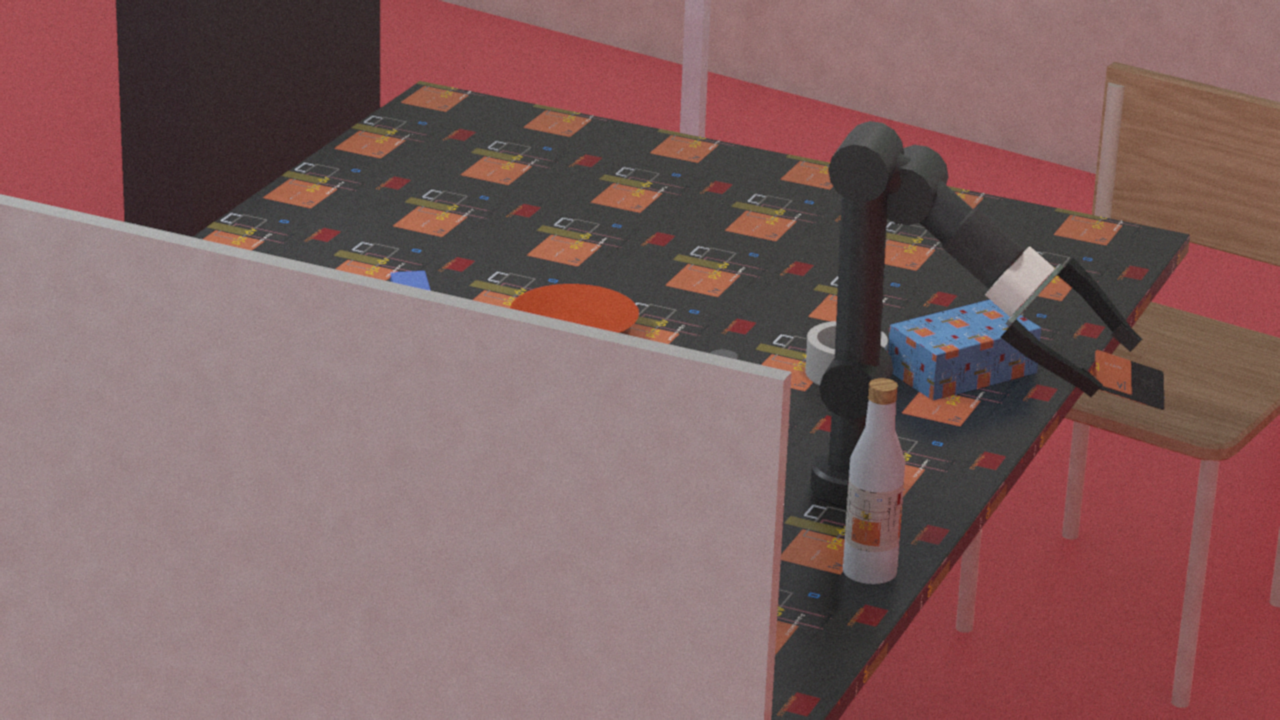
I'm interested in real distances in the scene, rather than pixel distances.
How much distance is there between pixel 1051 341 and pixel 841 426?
1.769 ft

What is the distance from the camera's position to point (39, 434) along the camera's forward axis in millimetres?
3385

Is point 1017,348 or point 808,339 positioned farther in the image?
point 808,339

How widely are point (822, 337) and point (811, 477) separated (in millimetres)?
340

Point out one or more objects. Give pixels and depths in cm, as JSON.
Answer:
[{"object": "box", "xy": [957, 350], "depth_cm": 401.8}, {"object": "bottle", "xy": [875, 492], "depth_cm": 357.0}]

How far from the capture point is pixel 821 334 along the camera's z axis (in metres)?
4.093

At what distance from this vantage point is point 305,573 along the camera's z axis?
331.1 cm

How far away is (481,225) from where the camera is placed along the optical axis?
446.3 centimetres

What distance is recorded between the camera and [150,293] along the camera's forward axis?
10.666 feet

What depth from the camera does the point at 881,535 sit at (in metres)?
3.595

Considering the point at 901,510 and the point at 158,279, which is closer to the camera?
the point at 158,279

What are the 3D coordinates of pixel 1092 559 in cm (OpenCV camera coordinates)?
(75.8, 33.4, 549.4)

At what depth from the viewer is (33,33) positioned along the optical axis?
7547 mm

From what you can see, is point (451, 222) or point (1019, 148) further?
point (1019, 148)

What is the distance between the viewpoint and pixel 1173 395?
197.79 inches

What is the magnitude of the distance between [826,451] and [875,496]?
0.849 feet

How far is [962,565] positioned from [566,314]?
4.073 ft

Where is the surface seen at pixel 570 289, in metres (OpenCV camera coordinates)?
(-0.090, -0.091, 4.239)
